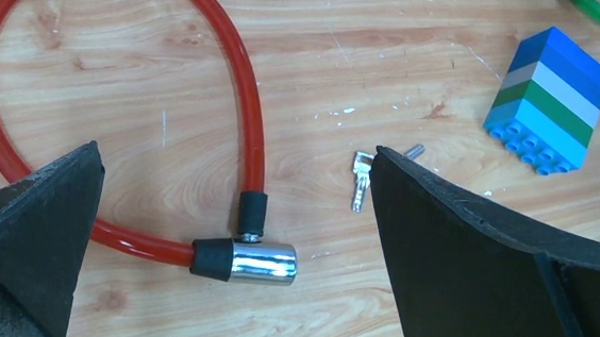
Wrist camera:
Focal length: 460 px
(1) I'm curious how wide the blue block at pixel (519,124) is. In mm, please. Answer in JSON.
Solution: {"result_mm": 35}
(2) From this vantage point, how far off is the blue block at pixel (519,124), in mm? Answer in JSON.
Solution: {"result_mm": 331}
